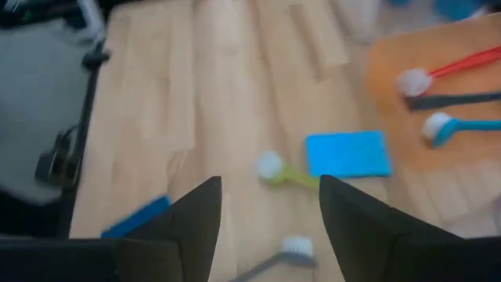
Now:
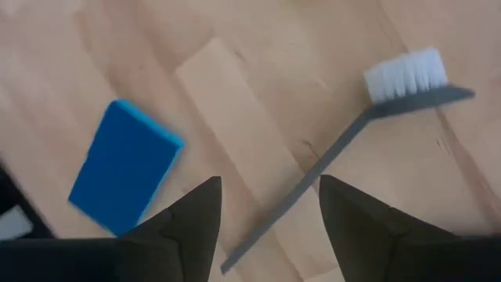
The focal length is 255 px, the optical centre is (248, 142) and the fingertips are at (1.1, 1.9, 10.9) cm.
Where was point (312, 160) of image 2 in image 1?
[244, 272]
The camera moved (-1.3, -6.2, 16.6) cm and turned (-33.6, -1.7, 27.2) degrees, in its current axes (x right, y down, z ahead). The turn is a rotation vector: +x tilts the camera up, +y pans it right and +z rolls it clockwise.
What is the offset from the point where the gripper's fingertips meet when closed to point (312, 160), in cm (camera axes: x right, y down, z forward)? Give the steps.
Match in image 1: (244, 272)
Lens distortion: small
Corrected for the turn = (244, 272) rotated by (33.6, 1.7, -27.2) degrees = (272, 105)
Shift in y = 105 - 160 = -55 px
Pixels from centre = 105 - 142 = -37 px
Depth = (focal length · move down - pixels from centre · move ahead) / shift = (255 · (-6.2) - (-37) · 16.6) / (-55) = (-1581 - (-614.2)) / (-55) = -966.8 / (-55) = 17.6 cm
Right of the camera = (x - centre x) · depth / focal length = (312 - 248) · 17.6 / 255 = 4.4 cm
Down from the camera = (y - centre y) · depth / focal length = (160 - 142) · 17.6 / 255 = 1.2 cm
Offset = (right, down, depth) - fingertips = (4.4, 1.2, 17.6) - (1.1, 1.9, 10.9) = (3.3, -0.7, 6.7) cm
Between the fingers? no
